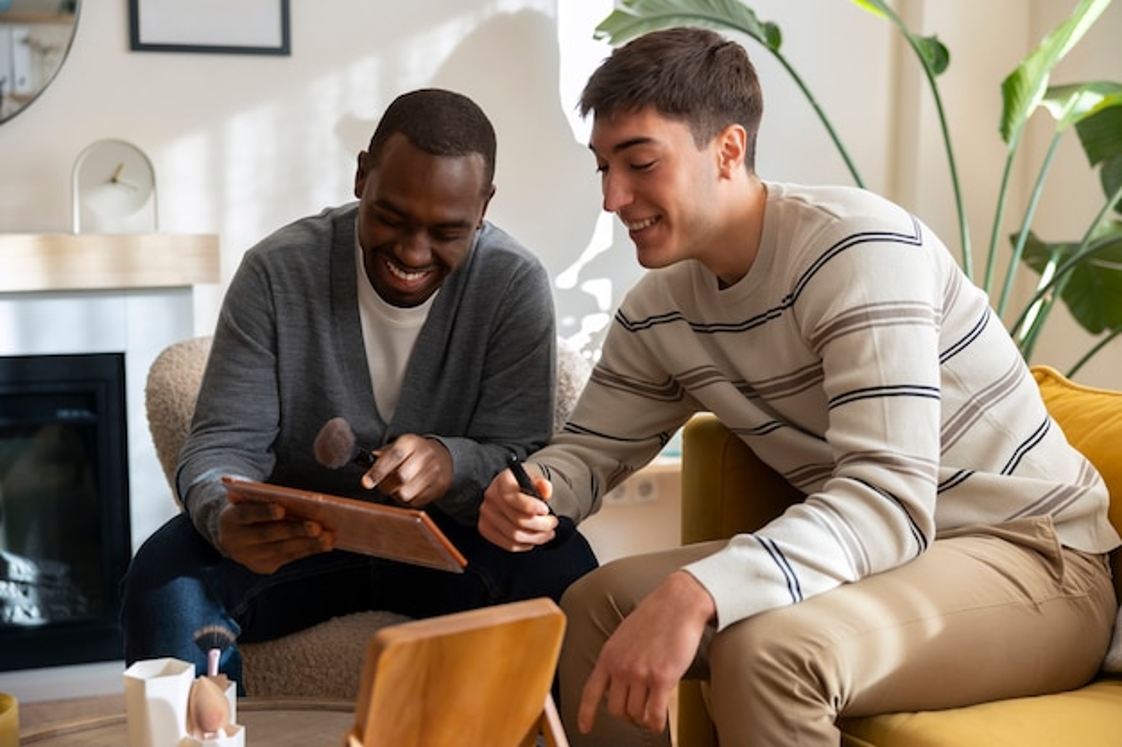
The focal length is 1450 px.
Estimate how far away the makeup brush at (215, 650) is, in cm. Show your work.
Edge pixels: (214, 624), (214, 676)
Real size parallel to the image plane: about 6.4 cm
Size in the image = 676 - 624 = 52 px
Distance = focal length * real size / size in the image = 1450 * 6.4 / 52 = 178.5 cm
